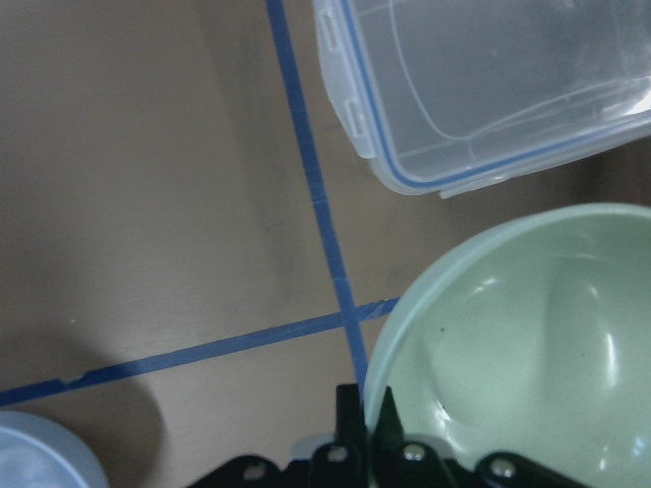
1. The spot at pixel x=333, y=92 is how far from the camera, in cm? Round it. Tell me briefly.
Depth: 29 centimetres.
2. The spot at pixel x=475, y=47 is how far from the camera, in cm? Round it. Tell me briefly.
Depth: 29 centimetres.
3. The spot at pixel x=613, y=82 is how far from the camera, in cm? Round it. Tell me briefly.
Depth: 30 centimetres.
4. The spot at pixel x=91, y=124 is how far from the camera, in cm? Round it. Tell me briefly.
Depth: 28 centimetres.
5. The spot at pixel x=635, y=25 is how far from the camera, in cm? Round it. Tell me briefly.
Depth: 29 centimetres.
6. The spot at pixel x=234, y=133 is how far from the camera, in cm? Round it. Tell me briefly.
Depth: 29 centimetres.
